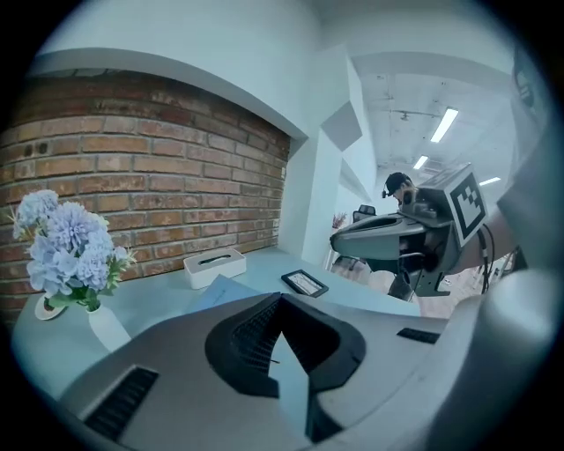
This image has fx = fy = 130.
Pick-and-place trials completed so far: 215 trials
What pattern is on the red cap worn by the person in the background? The cap is black, not red.
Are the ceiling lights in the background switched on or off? Switched on
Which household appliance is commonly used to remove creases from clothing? An iron
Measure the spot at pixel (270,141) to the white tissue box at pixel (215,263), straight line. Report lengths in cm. About 62.7 cm, straight-line.
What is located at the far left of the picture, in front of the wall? A bouquet of flowers
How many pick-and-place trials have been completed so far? A total of 215 trials have been completed so far.
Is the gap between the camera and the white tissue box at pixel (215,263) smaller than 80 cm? yes
